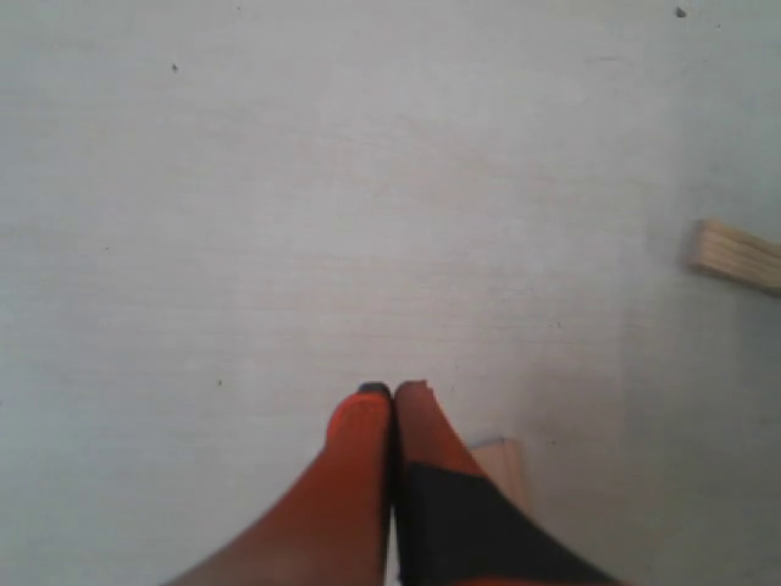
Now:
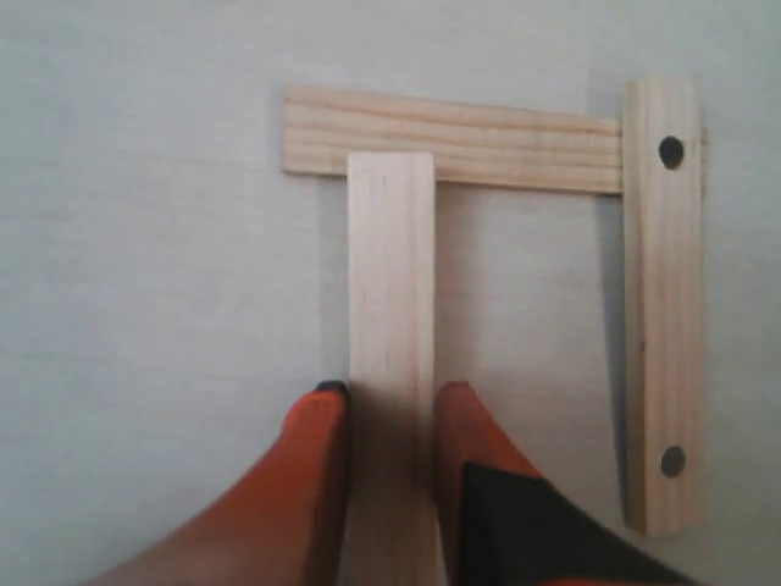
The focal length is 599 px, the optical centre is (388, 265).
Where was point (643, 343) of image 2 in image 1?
out of view
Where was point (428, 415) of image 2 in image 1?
on the gripper
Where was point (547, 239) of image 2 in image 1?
out of view
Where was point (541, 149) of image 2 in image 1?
out of view
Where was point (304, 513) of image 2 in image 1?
on the gripper
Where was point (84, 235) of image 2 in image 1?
[637, 328]
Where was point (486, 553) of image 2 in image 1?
on the gripper
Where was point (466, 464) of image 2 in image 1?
on the gripper
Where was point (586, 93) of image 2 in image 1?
out of view
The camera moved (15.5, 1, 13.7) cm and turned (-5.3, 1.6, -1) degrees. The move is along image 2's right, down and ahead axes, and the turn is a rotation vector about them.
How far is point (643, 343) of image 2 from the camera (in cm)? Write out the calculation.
Same point in image 1: out of view, so can't triangulate
Depth by eye ~ 13.8 cm
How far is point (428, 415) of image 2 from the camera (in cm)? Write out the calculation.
Same point in image 1: it moves with the camera, so can't triangulate
Depth by eye ~ 9.9 cm
